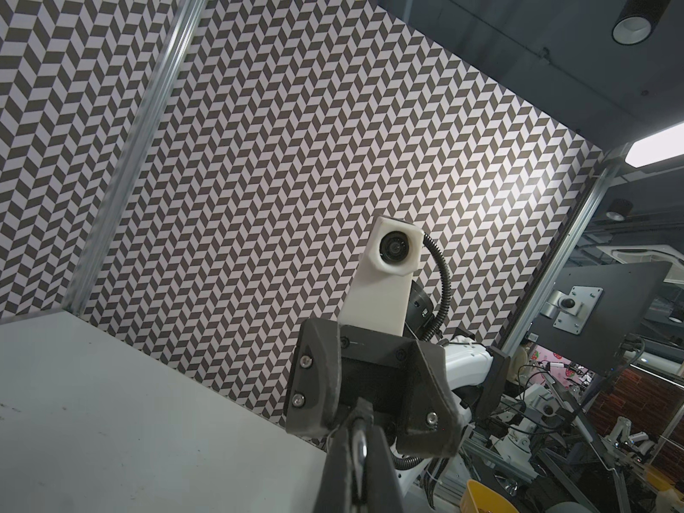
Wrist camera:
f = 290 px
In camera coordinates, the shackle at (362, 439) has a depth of 80 mm.
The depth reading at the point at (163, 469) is 451 mm.
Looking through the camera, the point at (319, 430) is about 142 mm away.
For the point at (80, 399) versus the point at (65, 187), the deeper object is the point at (65, 187).
